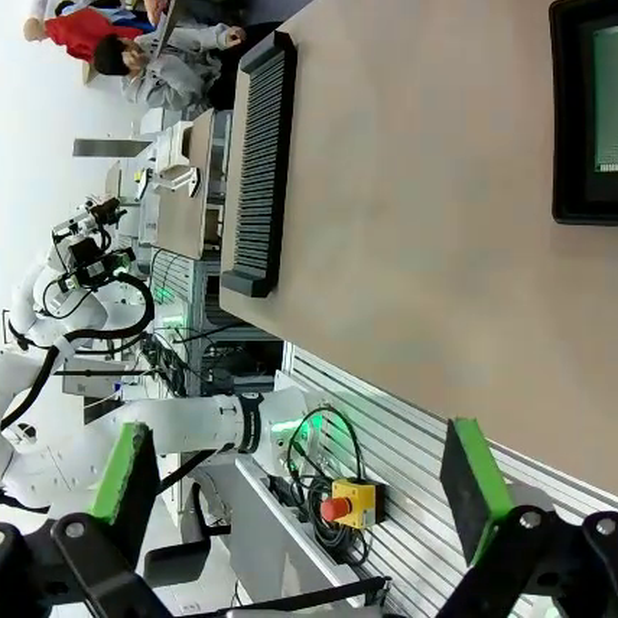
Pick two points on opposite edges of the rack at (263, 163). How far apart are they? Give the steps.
Real size ≈ 47.7 cm
Edges: (248, 295), (271, 34)
Size in pixels = √((271 - 248)² + (295 - 34)²) = 262 px
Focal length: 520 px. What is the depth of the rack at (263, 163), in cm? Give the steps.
Distance from the camera = focal length × real size / size in pixels = 520 × 47.7 / 262 = 94.7 cm
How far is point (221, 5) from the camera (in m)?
3.56
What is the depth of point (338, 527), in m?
0.93
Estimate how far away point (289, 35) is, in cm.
88.9
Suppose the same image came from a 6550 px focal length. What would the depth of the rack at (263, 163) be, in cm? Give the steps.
Distance from the camera = focal length × real size / size in pixels = 6550 × 47.7 / 262 = 1192.5 cm
